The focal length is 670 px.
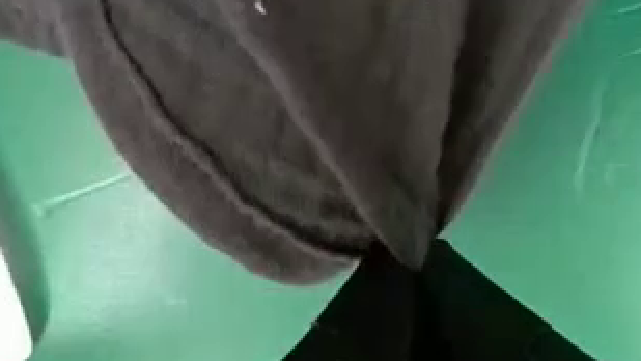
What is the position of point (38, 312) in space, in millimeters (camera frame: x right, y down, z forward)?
(-66, 31, 157)

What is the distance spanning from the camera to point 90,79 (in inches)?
4.67

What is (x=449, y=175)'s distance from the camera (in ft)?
0.38

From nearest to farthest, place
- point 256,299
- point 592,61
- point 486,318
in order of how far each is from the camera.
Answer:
point 486,318 → point 592,61 → point 256,299

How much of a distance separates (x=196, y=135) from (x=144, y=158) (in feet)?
0.04

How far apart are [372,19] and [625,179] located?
5.6 centimetres

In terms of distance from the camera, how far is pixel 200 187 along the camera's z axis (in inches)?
4.97

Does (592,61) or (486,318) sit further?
(592,61)

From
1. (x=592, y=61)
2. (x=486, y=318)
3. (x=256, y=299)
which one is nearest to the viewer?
(x=486, y=318)

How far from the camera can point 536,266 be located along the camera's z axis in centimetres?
13.6

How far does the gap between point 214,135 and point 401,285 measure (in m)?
0.05

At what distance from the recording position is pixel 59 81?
0.12 meters

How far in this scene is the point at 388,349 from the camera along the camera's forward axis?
0.228 feet

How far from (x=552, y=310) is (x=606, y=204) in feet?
0.09

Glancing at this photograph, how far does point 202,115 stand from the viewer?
0.394 ft

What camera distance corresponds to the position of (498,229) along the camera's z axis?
0.432 ft

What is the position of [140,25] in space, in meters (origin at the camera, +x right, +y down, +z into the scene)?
(-0.031, -0.026, 0.114)

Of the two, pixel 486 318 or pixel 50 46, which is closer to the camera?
pixel 486 318

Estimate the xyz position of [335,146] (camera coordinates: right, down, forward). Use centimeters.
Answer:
(0.2, -0.6, 11.5)

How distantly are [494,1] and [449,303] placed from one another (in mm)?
51

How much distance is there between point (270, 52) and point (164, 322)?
7.3cm

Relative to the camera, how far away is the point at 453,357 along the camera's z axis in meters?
0.08

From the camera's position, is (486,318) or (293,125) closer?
(486,318)
